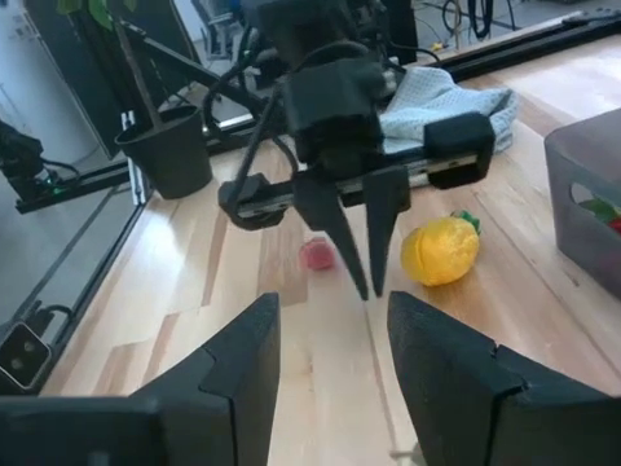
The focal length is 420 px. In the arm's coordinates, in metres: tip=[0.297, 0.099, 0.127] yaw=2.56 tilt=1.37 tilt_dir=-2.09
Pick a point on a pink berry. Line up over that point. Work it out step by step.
Pink berry: at (321, 254)
Spot straight below the gripper: below the image
Offset right in the image ≈ -0.024 m
Offset up in the image ≈ 0.209 m
Image right, in the arm's axes = (cos(yaw), sin(yaw)) = (cos(2.56), sin(2.56)) = (-0.836, 0.549)
Image up, in the arm's axes = (-sin(yaw), cos(yaw)) = (-0.549, -0.836)
Move = offset right × image right + offset up × image up = -0.024 × (-0.836, 0.549) + 0.209 × (-0.549, -0.836) = (-0.095, -0.188) m
New position = tip + move = (0.297, 0.099) + (-0.095, -0.188) = (0.202, -0.089) m
Distance to move = √((-0.095)² + (-0.188)²) = 0.211 m
Lined up to begin with (within 0.02 m)? 0.211 ≥ 0.02, so no
